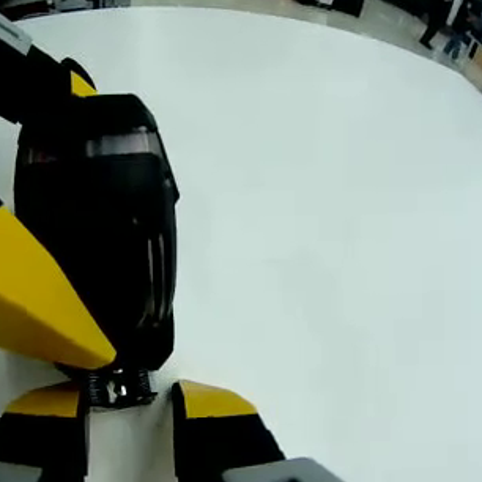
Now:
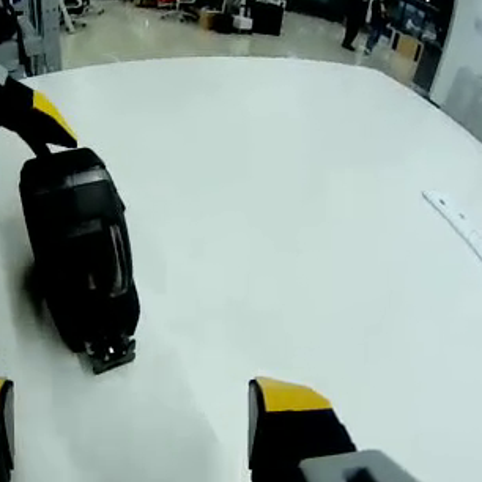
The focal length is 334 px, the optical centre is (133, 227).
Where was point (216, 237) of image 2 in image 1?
[287, 243]
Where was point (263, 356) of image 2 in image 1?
[310, 420]
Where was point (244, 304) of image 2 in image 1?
[305, 345]
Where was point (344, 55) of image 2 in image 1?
[425, 52]
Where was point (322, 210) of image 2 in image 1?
[408, 231]
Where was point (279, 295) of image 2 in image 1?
[347, 339]
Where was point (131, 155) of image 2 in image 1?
[195, 114]
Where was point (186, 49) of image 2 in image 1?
[263, 13]
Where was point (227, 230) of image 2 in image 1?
[301, 237]
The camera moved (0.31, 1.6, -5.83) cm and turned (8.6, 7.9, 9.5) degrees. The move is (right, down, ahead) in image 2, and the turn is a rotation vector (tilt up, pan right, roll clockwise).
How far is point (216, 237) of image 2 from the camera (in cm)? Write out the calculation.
In image 1: (287, 243)
Lens distortion: too large to triangulate
Estimated depth ≈ 23.8 cm
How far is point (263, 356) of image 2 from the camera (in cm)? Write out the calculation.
In image 1: (310, 420)
Lens distortion: too large to triangulate
Estimated depth ≈ 17.1 cm
